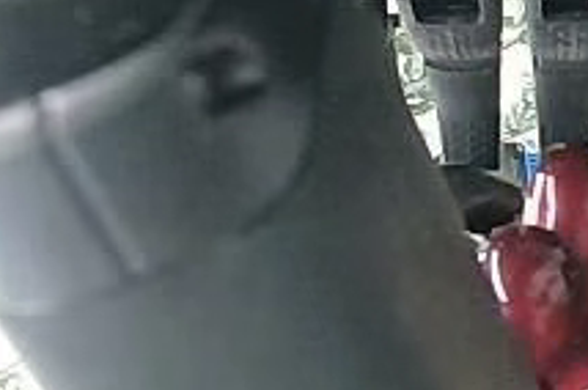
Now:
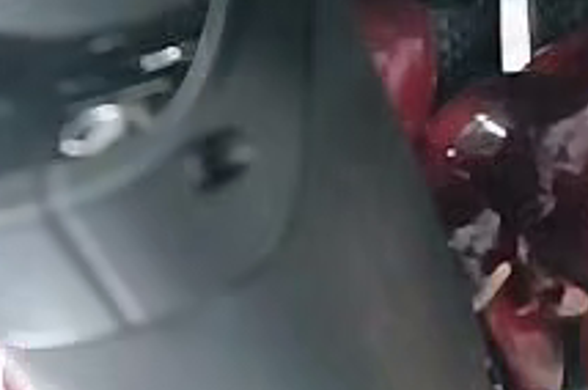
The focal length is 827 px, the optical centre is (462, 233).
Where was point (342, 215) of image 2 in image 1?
moved
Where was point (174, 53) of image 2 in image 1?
moved
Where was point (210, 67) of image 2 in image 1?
moved
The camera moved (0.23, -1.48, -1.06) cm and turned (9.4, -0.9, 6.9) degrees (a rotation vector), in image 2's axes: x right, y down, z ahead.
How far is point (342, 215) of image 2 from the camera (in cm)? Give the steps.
In image 1: it moved, so can't triangulate
Estimated depth ~ 6.1 cm
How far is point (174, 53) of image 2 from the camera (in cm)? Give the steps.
In image 1: it moved, so can't triangulate
Estimated depth ~ 5.7 cm
